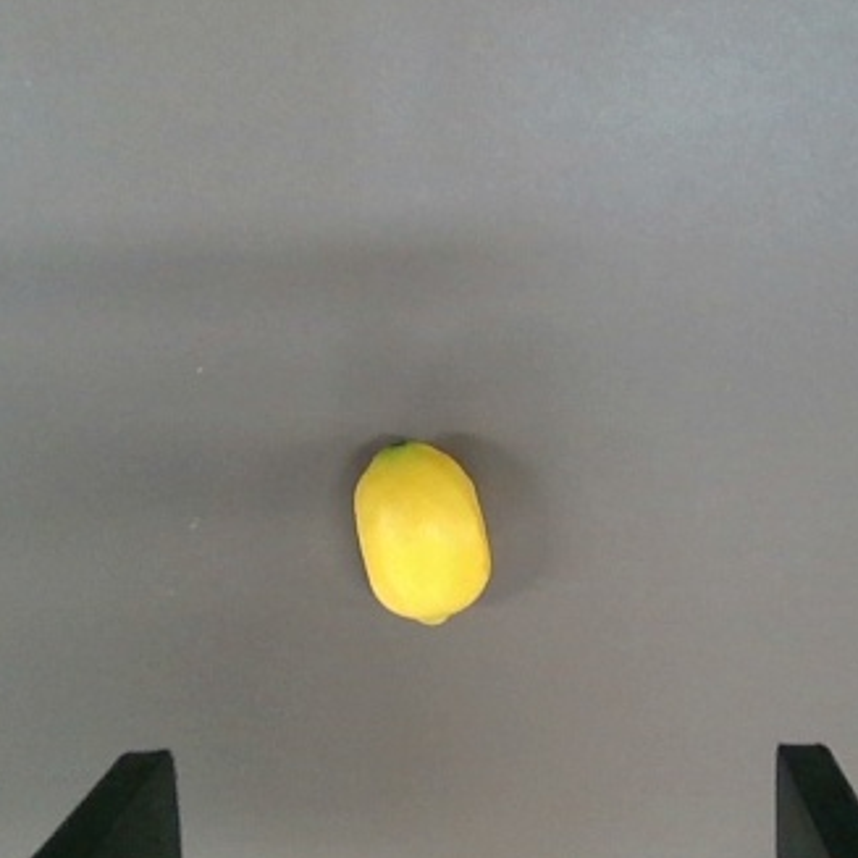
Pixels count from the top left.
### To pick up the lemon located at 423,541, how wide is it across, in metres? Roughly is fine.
roughly 0.06 metres

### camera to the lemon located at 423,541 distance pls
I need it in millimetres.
Roughly 467 millimetres.

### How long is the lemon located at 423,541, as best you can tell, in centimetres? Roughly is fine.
Around 9 centimetres long.

